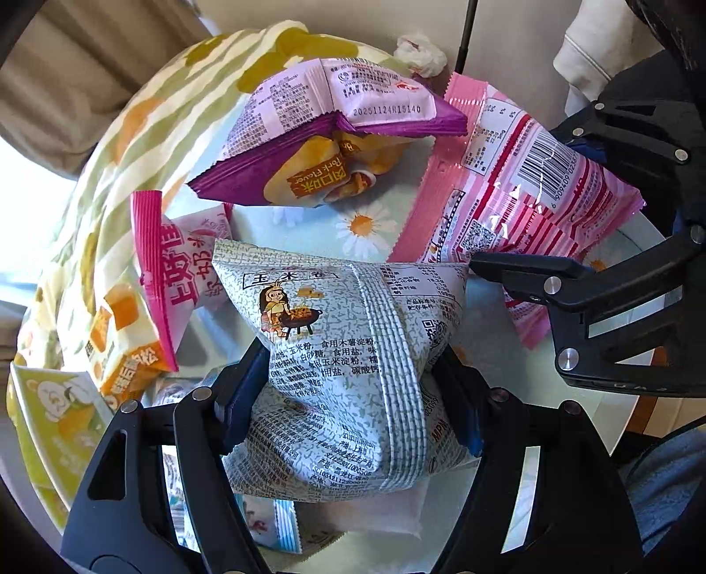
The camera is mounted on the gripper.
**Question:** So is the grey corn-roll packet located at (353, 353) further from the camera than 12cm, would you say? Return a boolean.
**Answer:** False

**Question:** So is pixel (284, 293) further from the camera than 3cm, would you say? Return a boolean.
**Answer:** True

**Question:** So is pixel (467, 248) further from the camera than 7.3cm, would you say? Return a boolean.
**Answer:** True

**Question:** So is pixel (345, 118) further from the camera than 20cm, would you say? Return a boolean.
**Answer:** False

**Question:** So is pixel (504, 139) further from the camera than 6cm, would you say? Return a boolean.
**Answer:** True

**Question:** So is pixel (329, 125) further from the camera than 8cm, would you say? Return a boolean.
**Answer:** True

